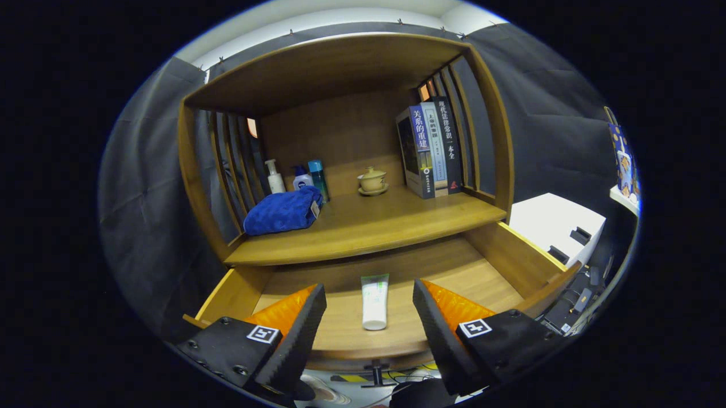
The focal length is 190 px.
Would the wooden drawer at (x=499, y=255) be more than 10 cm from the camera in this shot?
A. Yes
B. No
A. Yes

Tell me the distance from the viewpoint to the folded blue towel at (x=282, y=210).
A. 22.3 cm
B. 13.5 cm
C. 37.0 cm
C. 37.0 cm

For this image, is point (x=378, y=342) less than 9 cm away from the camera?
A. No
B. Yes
A. No

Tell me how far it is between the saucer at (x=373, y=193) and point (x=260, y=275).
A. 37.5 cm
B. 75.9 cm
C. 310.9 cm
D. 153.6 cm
A. 37.5 cm

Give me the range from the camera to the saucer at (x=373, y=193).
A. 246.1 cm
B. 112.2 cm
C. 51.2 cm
C. 51.2 cm

